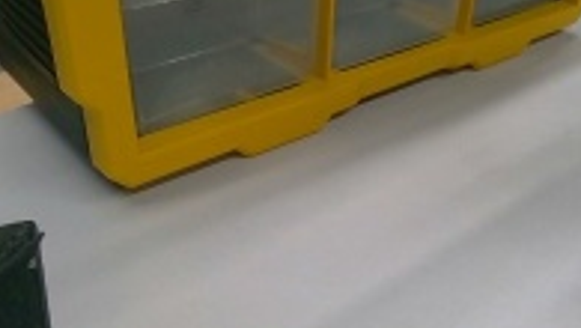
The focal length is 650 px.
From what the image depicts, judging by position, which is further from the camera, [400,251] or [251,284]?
[400,251]

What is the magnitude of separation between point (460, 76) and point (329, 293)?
0.23 m

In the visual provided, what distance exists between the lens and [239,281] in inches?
10.25

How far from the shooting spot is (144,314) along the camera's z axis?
0.24m

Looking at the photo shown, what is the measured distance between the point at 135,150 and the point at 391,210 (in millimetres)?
121

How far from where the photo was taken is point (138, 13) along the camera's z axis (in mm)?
279

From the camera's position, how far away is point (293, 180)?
322mm

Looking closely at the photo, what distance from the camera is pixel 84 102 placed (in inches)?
10.47

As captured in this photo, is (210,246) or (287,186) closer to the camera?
(210,246)

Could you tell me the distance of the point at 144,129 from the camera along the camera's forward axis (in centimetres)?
30.3

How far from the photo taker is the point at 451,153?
1.144 feet

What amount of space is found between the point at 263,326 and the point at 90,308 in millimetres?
67

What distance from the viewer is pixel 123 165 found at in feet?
0.95

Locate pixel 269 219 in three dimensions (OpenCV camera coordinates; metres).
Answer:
(-0.010, 0.026, 0.295)

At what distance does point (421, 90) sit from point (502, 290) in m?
0.18

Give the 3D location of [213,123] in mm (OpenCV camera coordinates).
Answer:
(-38, -19, 320)

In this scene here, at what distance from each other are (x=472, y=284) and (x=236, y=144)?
135 millimetres

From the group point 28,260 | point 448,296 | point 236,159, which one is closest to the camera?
point 28,260

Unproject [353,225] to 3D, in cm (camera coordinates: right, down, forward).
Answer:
(2.8, 2.8, 29.3)

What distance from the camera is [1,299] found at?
0.08 m

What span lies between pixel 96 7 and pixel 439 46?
0.769ft

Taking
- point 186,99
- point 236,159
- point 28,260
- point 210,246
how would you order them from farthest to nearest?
point 236,159 > point 186,99 > point 210,246 > point 28,260

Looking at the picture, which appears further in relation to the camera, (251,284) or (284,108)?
(284,108)
